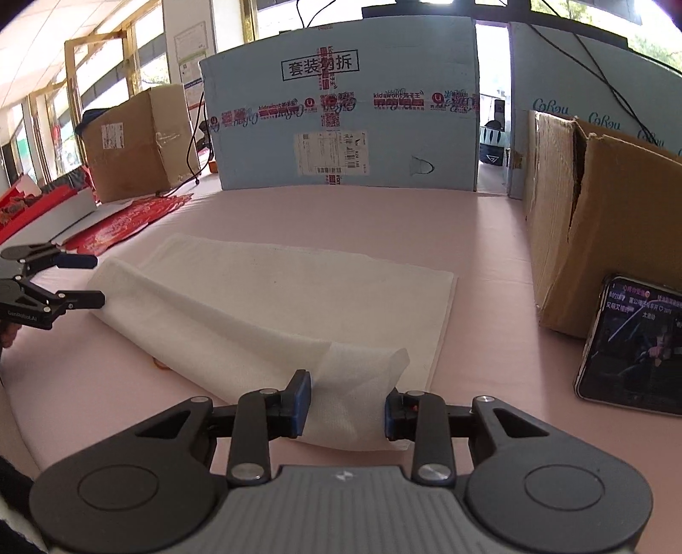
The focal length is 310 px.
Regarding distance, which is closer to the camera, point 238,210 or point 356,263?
point 356,263

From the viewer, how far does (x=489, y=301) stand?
0.762 ft

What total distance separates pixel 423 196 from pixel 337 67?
0.798ft

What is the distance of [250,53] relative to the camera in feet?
1.32

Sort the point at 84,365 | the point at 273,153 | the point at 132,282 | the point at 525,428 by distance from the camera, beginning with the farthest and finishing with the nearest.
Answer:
1. the point at 273,153
2. the point at 132,282
3. the point at 84,365
4. the point at 525,428

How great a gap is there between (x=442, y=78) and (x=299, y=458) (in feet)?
1.55

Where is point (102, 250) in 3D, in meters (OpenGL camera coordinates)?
(-0.401, 0.087, -0.420)

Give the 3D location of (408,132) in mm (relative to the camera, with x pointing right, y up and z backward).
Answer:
(100, 253, -421)

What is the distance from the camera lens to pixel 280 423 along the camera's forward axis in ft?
0.30

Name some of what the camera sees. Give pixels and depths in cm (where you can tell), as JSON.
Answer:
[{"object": "bag", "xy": [348, 383]}, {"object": "phone", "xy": [631, 344]}, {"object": "brown cardboard box", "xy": [605, 221], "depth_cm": 11.9}, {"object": "pink table", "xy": [384, 221], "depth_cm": 37.1}]

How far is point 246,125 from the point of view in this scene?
0.49 meters

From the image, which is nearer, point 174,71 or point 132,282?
point 132,282

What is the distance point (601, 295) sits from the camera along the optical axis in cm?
13.3

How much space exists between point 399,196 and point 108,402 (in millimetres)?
427

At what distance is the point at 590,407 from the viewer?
140 mm

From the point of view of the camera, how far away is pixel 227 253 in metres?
0.34

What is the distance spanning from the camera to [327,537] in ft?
0.13

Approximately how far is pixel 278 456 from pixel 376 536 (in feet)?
0.39
